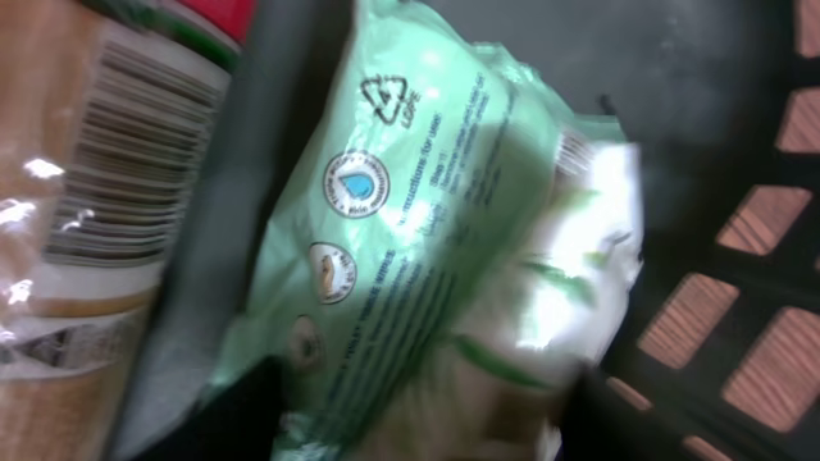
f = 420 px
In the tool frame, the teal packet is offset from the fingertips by 2 mm right, 44 mm up and 4 mm forward.
